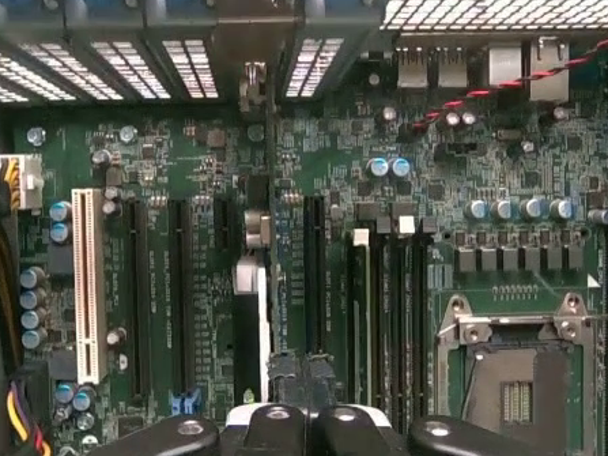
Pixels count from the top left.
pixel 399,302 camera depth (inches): 9.9
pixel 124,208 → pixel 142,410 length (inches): 3.7
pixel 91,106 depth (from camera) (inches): 9.3
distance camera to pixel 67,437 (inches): 9.5
